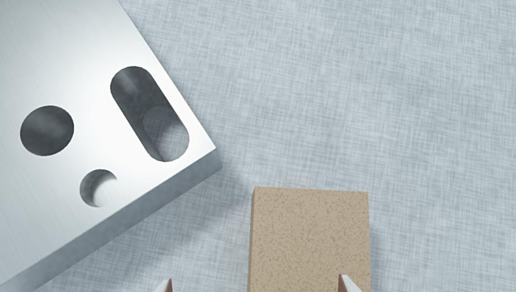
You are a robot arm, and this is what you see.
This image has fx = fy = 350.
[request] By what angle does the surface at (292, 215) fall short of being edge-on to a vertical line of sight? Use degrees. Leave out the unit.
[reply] 90
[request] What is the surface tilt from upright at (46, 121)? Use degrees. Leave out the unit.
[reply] 0
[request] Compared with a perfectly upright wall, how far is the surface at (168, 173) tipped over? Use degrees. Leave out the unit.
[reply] 90
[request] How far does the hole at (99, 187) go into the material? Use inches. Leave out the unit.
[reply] 0.5
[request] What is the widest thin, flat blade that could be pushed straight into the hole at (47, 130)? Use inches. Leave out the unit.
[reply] 1.2
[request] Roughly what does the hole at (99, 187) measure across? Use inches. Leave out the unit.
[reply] 0.8
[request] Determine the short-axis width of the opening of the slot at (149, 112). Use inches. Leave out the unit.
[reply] 1.0
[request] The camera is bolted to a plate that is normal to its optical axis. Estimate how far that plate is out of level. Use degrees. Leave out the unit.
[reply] 13
